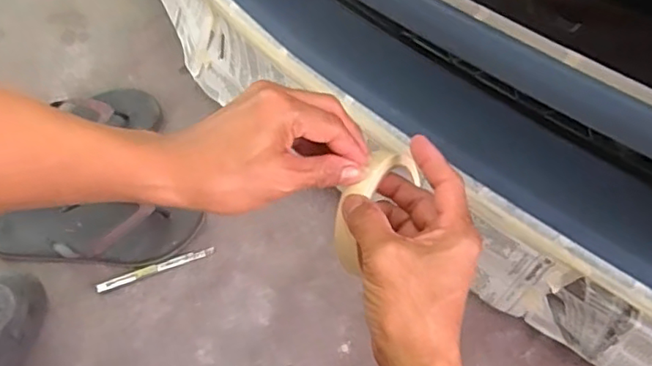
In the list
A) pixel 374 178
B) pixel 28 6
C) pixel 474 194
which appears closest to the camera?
pixel 374 178

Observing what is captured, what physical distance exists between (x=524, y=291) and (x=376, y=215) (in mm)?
321

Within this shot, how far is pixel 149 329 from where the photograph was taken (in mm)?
682

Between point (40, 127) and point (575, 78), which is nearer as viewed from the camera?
point (40, 127)

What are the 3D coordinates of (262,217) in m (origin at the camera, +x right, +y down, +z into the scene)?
(-0.083, 0.045, 0.748)

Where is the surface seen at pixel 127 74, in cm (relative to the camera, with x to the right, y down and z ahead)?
(-30.7, -16.8, 88.1)

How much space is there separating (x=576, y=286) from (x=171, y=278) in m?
0.466

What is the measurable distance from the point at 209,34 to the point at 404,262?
519 millimetres

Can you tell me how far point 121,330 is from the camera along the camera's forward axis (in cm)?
68.5

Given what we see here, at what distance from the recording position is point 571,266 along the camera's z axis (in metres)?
0.519

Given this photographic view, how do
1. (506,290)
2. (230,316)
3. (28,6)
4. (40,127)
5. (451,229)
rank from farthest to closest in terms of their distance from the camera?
(28,6), (230,316), (506,290), (451,229), (40,127)

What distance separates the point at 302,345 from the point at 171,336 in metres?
0.157

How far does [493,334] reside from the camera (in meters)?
0.667

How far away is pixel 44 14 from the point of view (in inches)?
37.05

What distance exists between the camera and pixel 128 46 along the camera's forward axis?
2.879 feet

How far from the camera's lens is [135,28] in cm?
88.7

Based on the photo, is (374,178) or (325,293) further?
(325,293)

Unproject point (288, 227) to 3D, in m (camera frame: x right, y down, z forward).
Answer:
(-0.049, 0.058, 0.742)

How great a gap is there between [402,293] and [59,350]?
1.703 feet

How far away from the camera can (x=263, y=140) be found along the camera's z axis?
344mm

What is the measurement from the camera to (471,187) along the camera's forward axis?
1.778 ft

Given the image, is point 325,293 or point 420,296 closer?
point 420,296

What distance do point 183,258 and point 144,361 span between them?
0.130 meters
